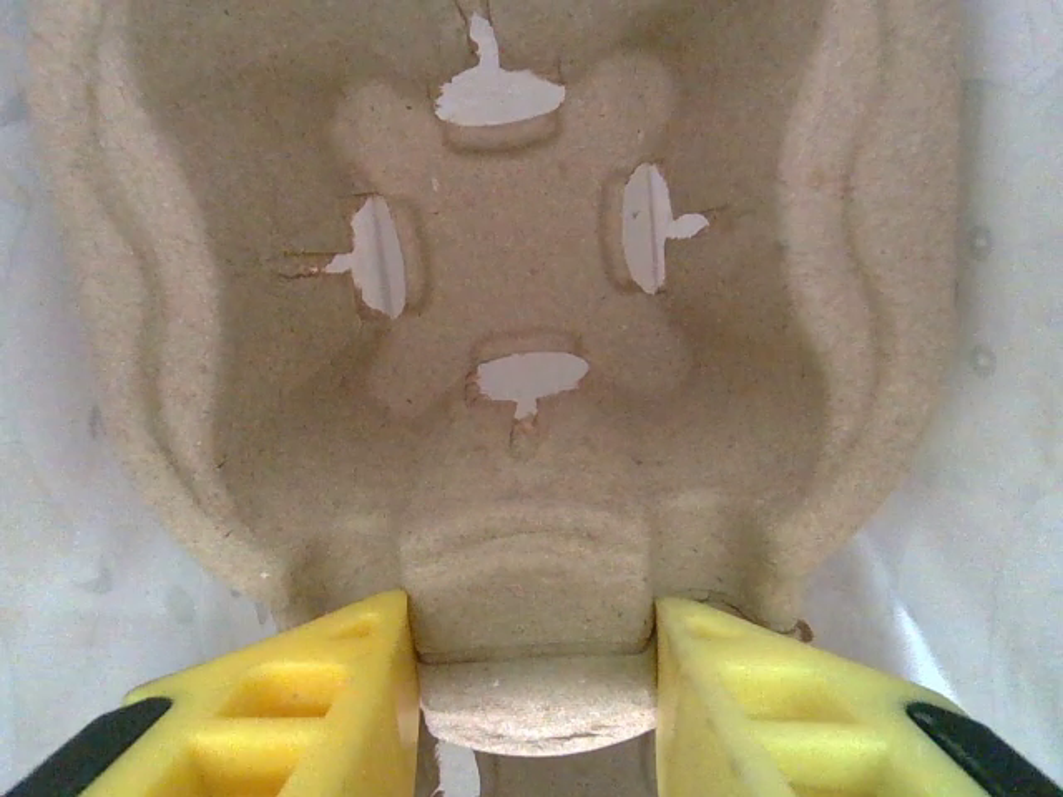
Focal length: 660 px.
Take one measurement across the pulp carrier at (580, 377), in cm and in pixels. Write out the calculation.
Actual size ≈ 10.6 cm
Edges: (98, 377), (940, 377)
Size in pixels = 940 - 98 = 842 px
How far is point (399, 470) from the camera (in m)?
0.103
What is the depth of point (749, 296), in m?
0.094
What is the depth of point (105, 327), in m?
0.081
